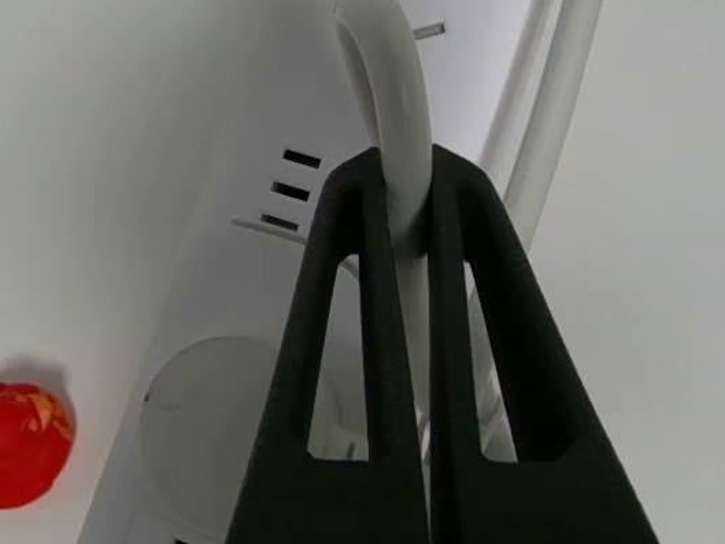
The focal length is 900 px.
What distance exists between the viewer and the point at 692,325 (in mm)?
350

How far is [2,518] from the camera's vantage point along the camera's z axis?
13.74 inches

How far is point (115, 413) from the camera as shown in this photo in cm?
36.0

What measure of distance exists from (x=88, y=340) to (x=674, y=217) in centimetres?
24.5

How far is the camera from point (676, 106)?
376 mm

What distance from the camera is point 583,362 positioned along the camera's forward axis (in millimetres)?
350

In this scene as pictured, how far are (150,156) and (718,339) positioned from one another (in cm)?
24.8

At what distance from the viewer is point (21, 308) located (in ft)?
1.235

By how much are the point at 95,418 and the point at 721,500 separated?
0.786 feet

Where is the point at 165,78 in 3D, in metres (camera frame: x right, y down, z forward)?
(-0.092, -0.089, 0.405)

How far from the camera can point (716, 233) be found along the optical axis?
35.9 cm

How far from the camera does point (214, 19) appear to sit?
41.2 centimetres

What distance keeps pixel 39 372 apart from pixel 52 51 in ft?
0.513

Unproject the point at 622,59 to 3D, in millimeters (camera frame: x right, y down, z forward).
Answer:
(111, -92, 385)

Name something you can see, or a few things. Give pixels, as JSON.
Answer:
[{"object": "cord", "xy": [384, 78]}]
